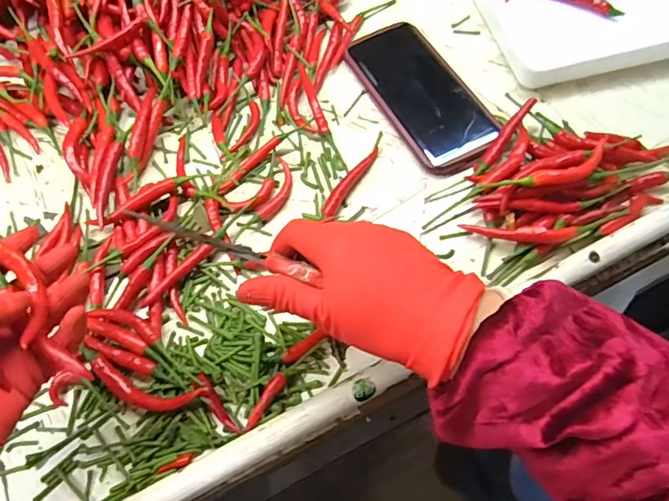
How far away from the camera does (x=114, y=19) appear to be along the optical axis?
472 millimetres

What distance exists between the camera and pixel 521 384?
24.4cm

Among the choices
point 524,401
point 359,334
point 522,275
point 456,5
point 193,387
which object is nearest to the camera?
point 524,401

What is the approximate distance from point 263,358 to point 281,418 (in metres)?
0.046

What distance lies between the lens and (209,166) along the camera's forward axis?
44.6 centimetres

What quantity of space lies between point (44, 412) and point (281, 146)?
28.7cm

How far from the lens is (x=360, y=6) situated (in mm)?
543

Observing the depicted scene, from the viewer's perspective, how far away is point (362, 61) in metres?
0.485

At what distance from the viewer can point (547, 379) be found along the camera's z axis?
246 millimetres

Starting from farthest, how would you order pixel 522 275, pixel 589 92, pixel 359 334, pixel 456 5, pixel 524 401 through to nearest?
pixel 456 5, pixel 589 92, pixel 522 275, pixel 359 334, pixel 524 401

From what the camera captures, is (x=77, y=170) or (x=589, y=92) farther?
(x=589, y=92)

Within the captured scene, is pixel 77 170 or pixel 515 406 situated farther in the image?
pixel 77 170

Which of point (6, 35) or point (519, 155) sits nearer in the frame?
point (519, 155)

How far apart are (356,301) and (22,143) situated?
392 millimetres

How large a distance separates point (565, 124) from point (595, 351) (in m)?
0.281

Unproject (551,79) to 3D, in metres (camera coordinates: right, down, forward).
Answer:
(0.205, -0.165, 0.477)

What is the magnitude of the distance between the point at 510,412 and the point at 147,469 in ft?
0.780

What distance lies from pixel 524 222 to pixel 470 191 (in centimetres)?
4.9

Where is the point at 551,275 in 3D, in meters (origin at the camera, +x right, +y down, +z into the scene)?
(0.161, 0.017, 0.384)

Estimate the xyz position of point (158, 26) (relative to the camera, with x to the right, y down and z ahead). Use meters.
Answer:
(-0.179, -0.228, 0.476)

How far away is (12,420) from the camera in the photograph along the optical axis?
0.267 meters

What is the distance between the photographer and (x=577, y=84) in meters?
0.481

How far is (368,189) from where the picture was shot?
1.423 feet
